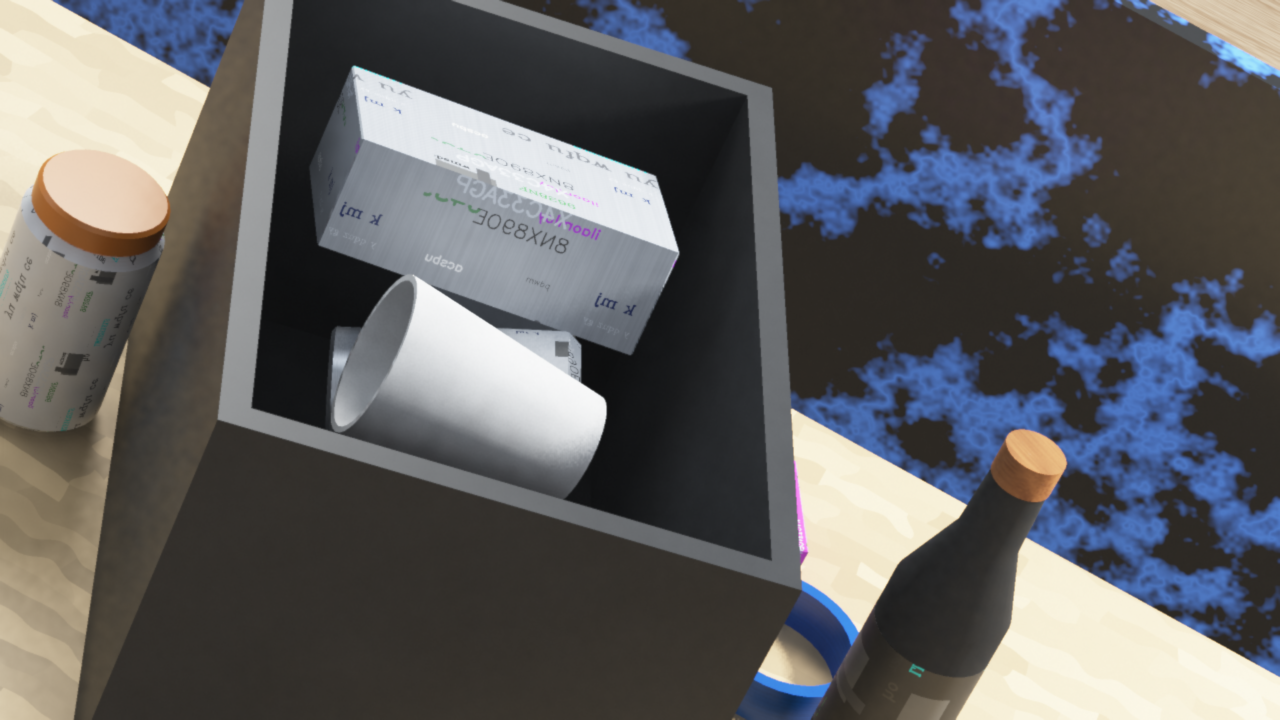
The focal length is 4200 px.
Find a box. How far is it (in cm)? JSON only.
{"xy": [491, 211], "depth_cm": 193.1}
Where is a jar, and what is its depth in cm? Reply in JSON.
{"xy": [74, 285], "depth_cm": 196.1}
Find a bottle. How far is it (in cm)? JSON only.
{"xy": [948, 599], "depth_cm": 193.1}
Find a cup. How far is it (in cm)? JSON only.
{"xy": [464, 395], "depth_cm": 184.6}
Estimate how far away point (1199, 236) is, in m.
2.366
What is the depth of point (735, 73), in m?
2.414
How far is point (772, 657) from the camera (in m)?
2.102
